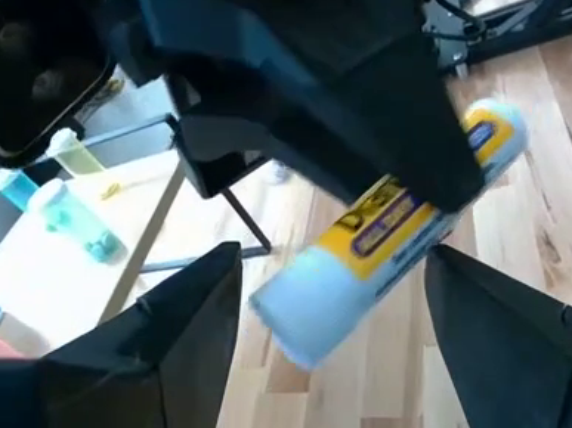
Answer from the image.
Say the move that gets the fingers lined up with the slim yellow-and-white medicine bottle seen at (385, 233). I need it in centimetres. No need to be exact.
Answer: Right by 1 centimeter; up by 1 centimeter.
